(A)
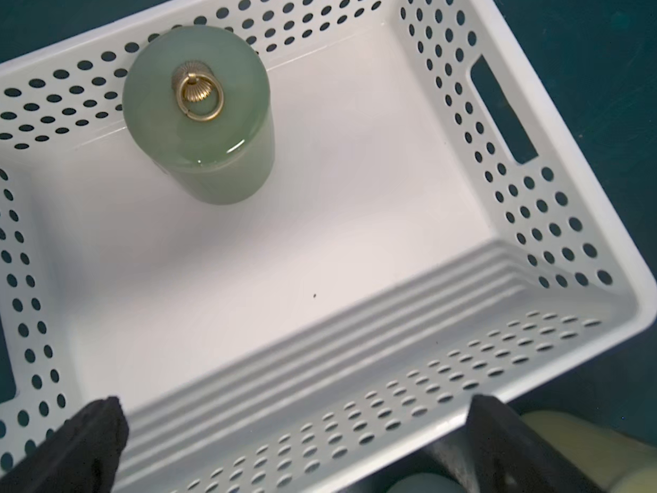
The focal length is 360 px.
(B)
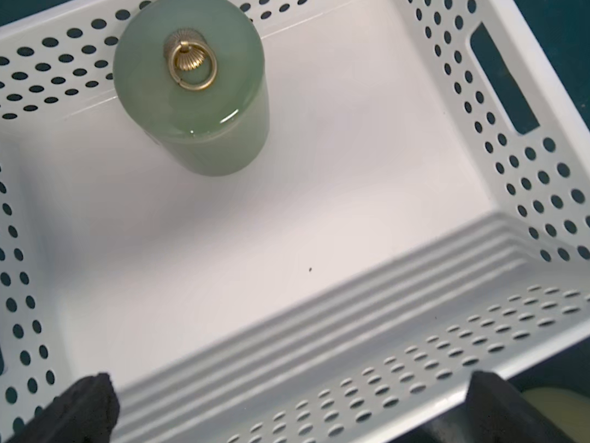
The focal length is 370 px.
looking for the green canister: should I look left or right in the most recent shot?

left

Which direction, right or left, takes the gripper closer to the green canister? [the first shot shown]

left

